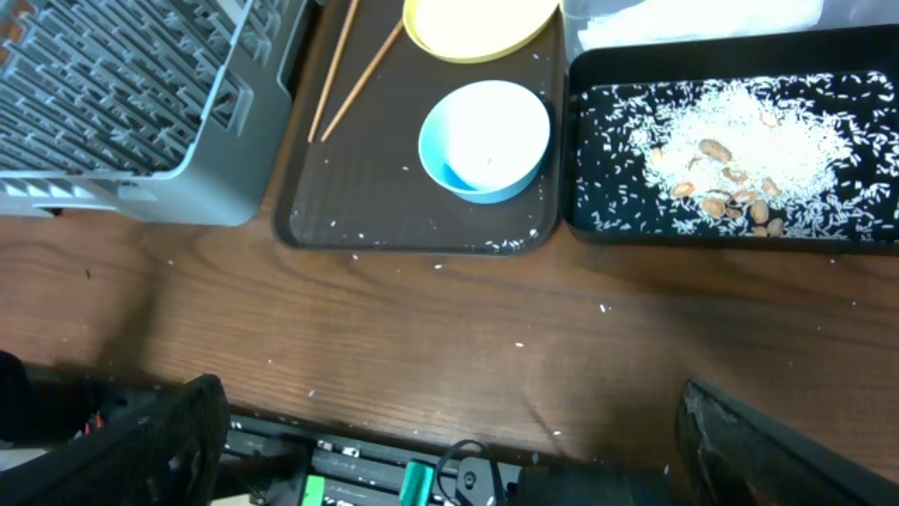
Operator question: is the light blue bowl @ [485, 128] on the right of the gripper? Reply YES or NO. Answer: YES.
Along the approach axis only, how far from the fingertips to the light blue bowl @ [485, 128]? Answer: Still 38.8 centimetres.
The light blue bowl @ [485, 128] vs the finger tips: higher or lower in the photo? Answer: In the photo, the light blue bowl @ [485, 128] appears higher than the finger tips.
